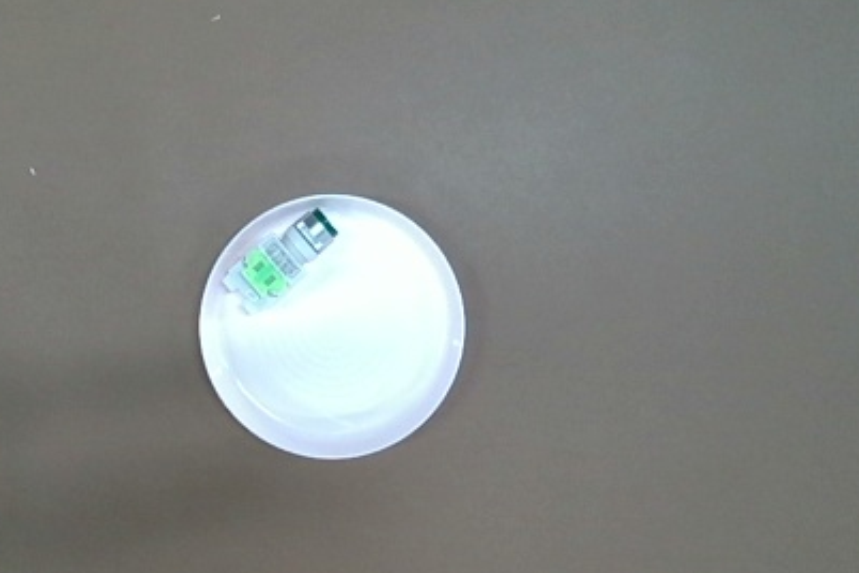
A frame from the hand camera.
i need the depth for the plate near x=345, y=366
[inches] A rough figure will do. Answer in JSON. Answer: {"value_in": 23}
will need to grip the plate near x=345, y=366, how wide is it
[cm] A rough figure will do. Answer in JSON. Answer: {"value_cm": 19}
